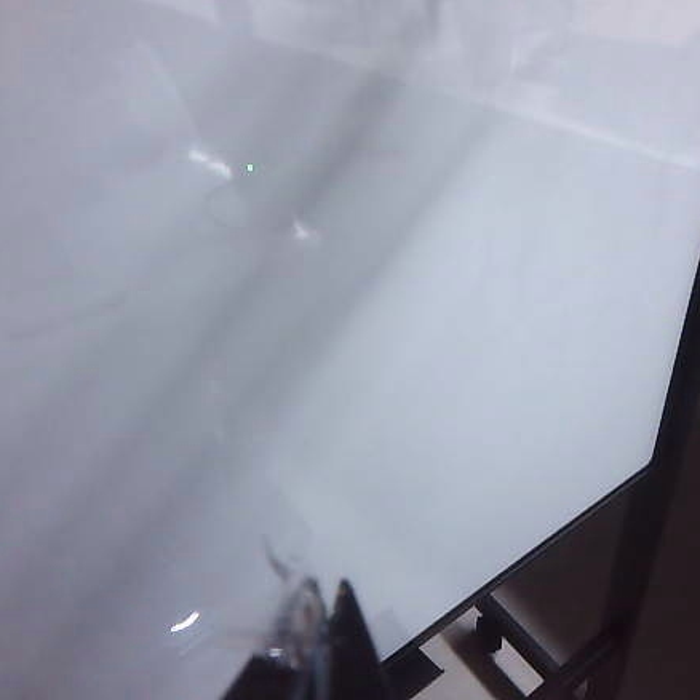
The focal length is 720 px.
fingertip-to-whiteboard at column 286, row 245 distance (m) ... 0.256
